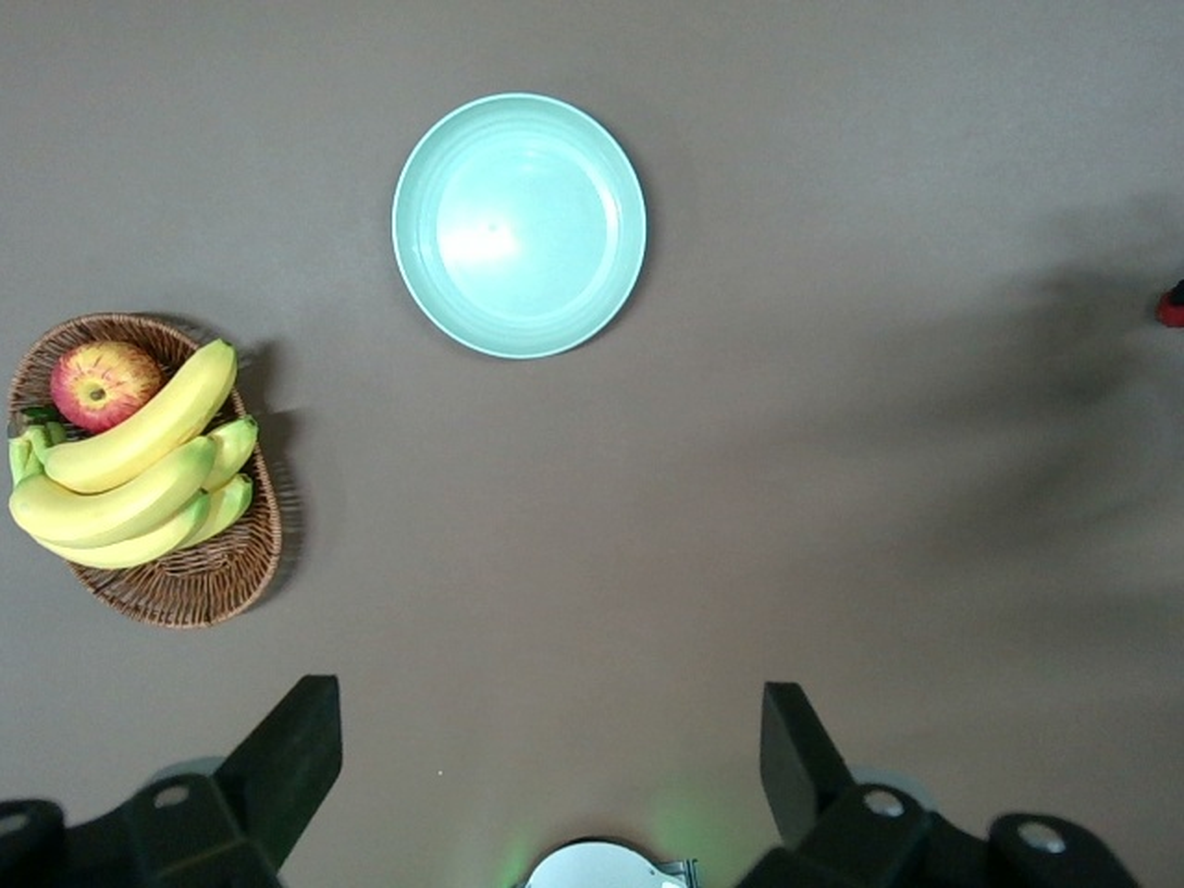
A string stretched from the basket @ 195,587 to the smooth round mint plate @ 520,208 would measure 44.6 centimeters.
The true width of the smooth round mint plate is 19.6 centimeters.
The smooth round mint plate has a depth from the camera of 57.0 centimeters.
